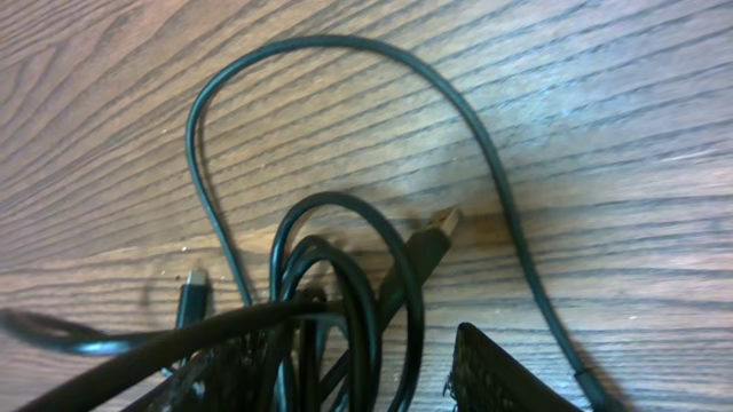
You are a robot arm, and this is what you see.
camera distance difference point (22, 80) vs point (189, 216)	1.5in
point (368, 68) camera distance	5.6in
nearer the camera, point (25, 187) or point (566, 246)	point (566, 246)
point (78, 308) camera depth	8.4in
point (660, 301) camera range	4.5in
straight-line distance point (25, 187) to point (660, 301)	12.6in
